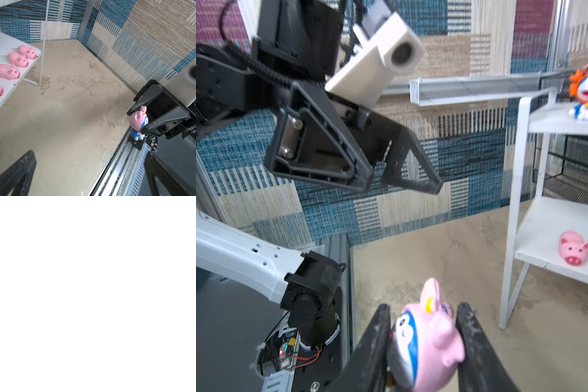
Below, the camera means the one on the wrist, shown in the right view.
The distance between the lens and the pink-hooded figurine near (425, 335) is 76 millimeters.
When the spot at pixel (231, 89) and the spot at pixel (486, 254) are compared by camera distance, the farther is the spot at pixel (486, 254).
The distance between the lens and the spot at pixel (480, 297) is 437 millimeters.
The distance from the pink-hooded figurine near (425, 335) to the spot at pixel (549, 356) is 390 millimeters.
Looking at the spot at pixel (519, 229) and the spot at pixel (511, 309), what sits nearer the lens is the spot at pixel (519, 229).
